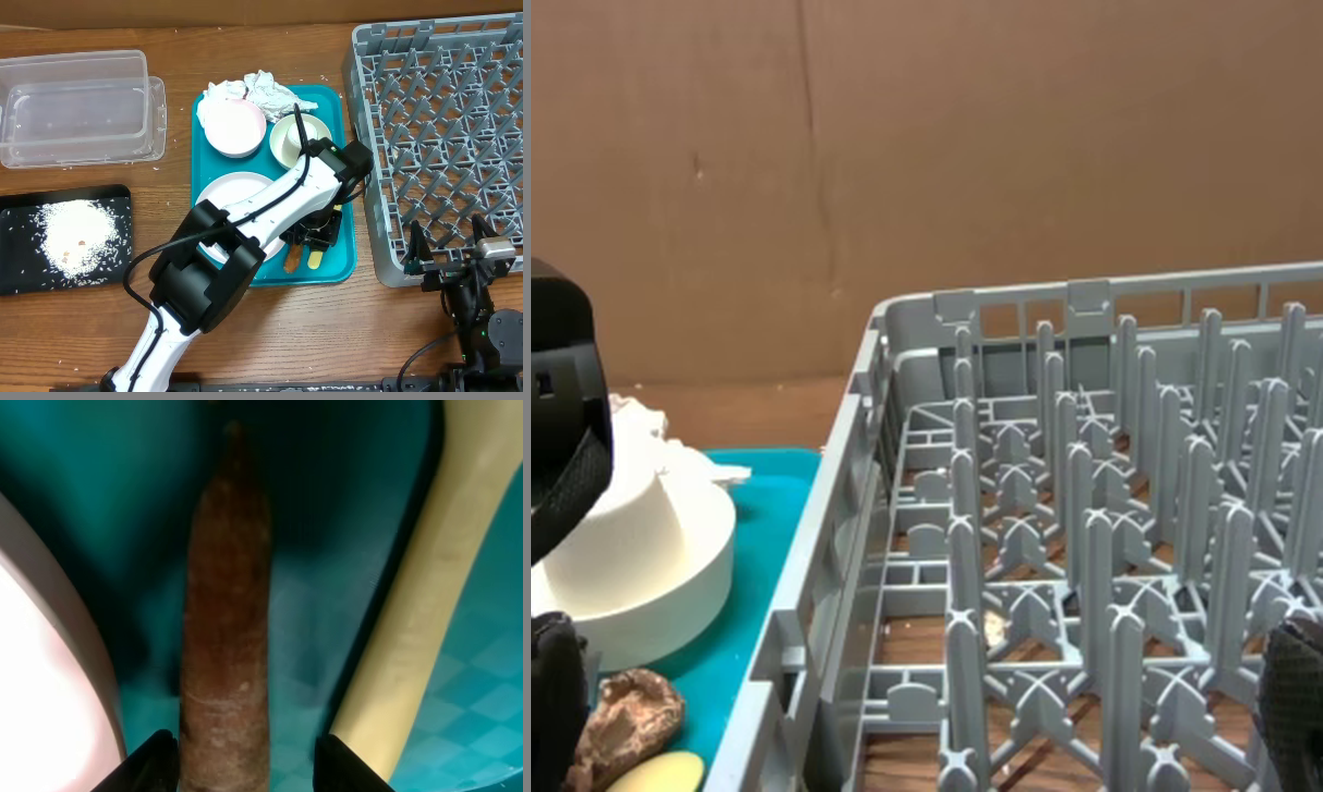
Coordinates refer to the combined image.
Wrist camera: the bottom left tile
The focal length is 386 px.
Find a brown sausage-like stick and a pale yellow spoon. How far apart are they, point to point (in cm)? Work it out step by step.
Brown sausage-like stick: pixel (221, 637), depth ≈ 7.1 cm
Pale yellow spoon: pixel (424, 603), depth ≈ 7.8 cm
Gap in the image plane ≈ 4.1 cm
Depth gap = 7.8 - 7.1 = 0.7 cm
Total distance = sqrt(gap in the image plane^2 + depth gap^2) = sqrt(4.1^2 + 0.7^2) = 4.2 cm
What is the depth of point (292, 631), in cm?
9.0
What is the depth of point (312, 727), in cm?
11.1
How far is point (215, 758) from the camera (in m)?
0.083
